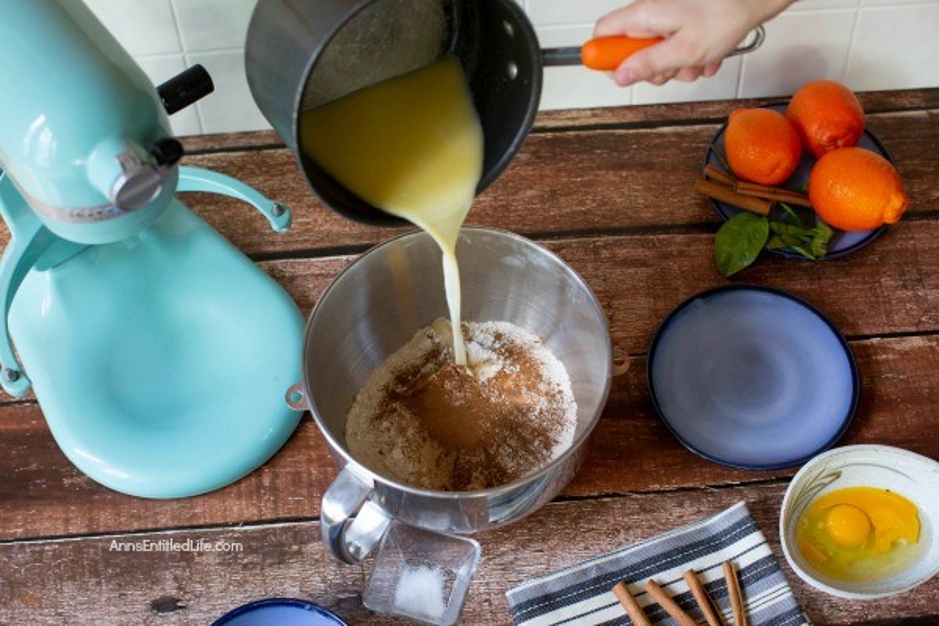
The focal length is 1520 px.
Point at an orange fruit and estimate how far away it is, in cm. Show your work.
Position in the image: (856, 190)
Opposite edges: (809, 176), (908, 204)
Size in pixels = √((908 - 809)² + (204 - 176)²) = 103 px
Physical size ≈ 7.7 cm
Distance = focal length · physical size / size in pixels = 1520 · 7.7 / 103 = 113.6 cm
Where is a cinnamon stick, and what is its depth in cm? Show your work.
Position in the image: (755, 188)
Opposite edges: (705, 172), (811, 204)
Size in pixels = √((811 - 705)² + (204 - 172)²) = 111 px
Physical size ≈ 8.8 cm
Distance = focal length · physical size / size in pixels = 1520 · 8.8 / 111 = 120.5 cm
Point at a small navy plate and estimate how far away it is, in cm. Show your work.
Position in the image: (753, 377)
Opposite edges: (650, 349), (856, 406)
Size in pixels = √((856 - 650)² + (406 - 349)²) = 214 px
Physical size ≈ 16.1 cm
Distance = focal length · physical size / size in pixels = 1520 · 16.1 / 214 = 114.4 cm
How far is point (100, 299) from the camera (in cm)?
113.0
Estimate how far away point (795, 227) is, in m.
1.19
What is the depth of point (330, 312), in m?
1.10
